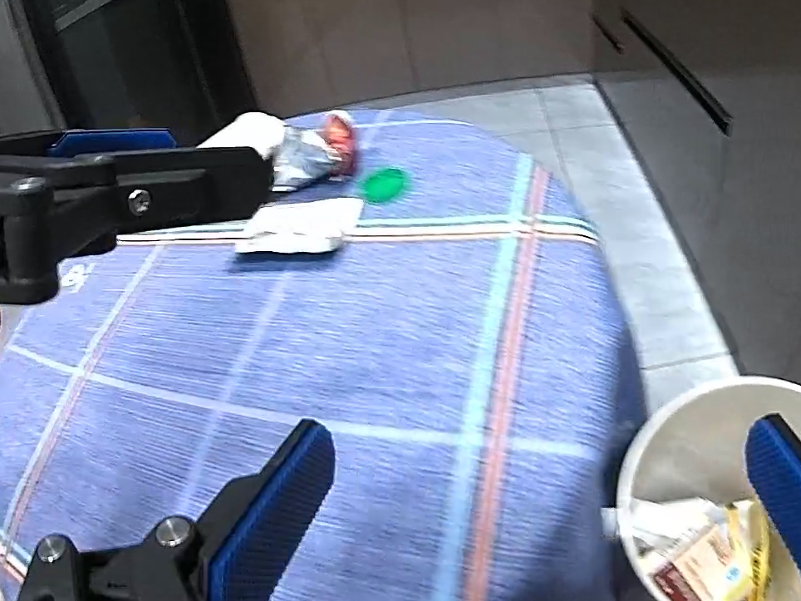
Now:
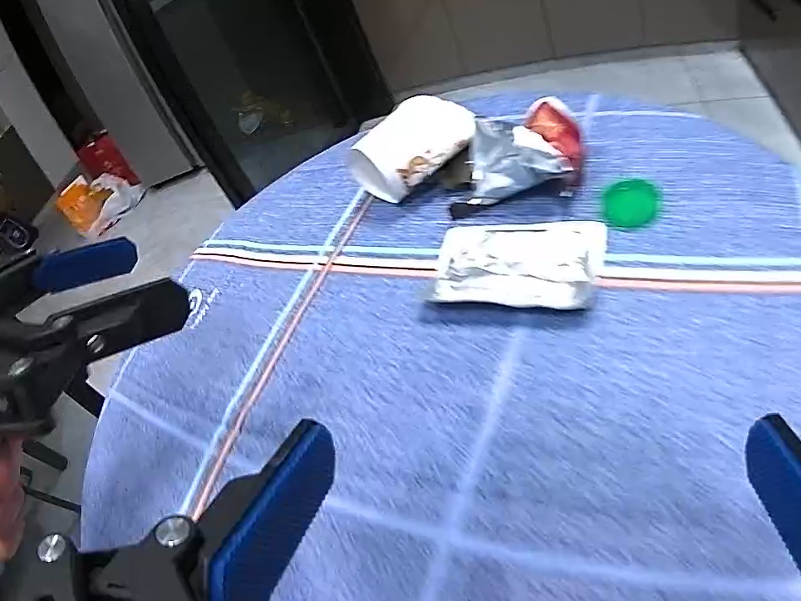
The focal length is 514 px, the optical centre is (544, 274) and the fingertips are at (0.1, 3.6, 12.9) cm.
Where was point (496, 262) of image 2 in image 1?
[280, 226]
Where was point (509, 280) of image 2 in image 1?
[285, 237]
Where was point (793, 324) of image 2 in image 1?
[482, 259]
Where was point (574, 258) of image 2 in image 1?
[335, 223]
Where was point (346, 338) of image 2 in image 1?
[175, 287]
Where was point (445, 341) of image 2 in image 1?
[239, 282]
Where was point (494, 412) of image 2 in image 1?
[261, 325]
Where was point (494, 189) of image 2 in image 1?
[291, 179]
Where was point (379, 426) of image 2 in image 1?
[187, 339]
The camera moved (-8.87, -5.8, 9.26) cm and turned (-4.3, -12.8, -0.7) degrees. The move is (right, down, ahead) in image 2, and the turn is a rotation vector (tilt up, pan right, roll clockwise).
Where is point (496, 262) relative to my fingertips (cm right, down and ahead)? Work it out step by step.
Match in image 1: (280, 226)
Lens distortion: too large to triangulate
Depth by eye ≈ 28.7 cm
Right of the camera = (x − centre x) × depth ÷ focal length = (496 − 544) × 28.7 ÷ 514 = -2.7 cm
Down from the camera = (y − centre y) × depth ÷ focal length = (262 − 274) × 28.7 ÷ 514 = -0.7 cm
Offset = (right, down, depth) − fingertips = (-2.7, -0.7, 28.7) − (0.1, 3.6, 12.9) = (-2.8, -4.3, 15.8) cm
Would the fingertips close on that exact spot? no
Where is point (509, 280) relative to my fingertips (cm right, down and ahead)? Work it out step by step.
Match in image 1: (285, 237)
Lens distortion: too large to triangulate
Depth by eye ≈ 27.1 cm
Right of the camera = (x − centre x) × depth ÷ focal length = (509 − 544) × 27.1 ÷ 514 = -1.8 cm
Down from the camera = (y − centre y) × depth ÷ focal length = (280 − 274) × 27.1 ÷ 514 = 0.3 cm
Offset = (right, down, depth) − fingertips = (-1.8, 0.3, 27.1) − (0.1, 3.6, 12.9) = (-1.9, -3.3, 14.2) cm
Would the fingertips close on that exact spot? no
